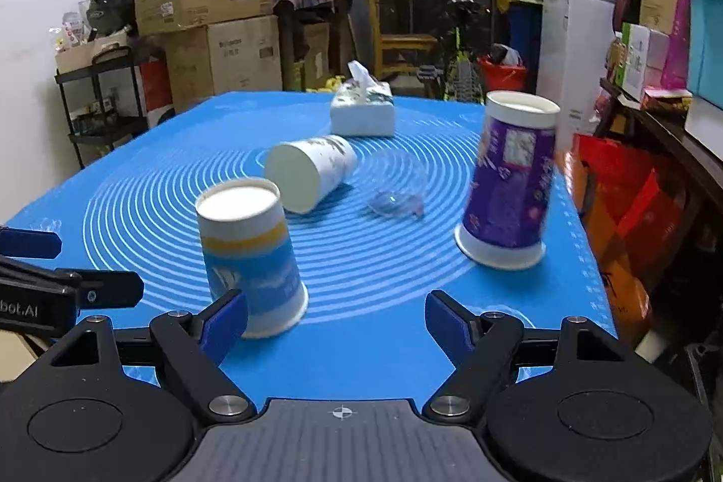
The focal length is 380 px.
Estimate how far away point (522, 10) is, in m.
1.793
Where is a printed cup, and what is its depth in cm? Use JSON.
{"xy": [500, 227], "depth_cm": 26.2}
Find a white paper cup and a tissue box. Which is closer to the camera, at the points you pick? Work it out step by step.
White paper cup: pixel (246, 243), depth: about 20.1 cm
Tissue box: pixel (358, 111), depth: about 50.6 cm
Comparison: 20.1 < 50.6
Closer to the camera: white paper cup
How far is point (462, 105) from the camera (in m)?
0.665
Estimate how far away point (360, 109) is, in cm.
50.3
